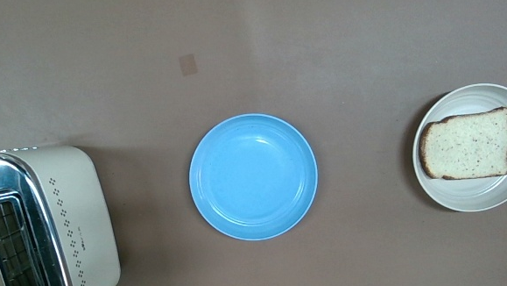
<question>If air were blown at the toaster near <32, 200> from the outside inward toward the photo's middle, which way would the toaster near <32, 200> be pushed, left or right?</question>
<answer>right</answer>
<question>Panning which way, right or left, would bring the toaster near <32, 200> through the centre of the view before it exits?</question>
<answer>left</answer>
